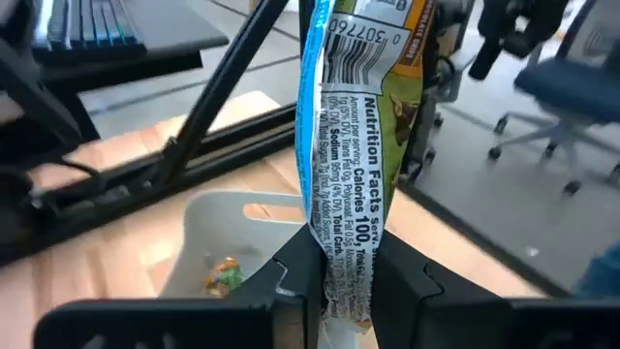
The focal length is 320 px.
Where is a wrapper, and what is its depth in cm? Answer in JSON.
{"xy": [360, 87], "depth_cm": 8.5}
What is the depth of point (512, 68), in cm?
267.2
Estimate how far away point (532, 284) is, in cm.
27.9
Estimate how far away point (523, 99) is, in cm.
225.0
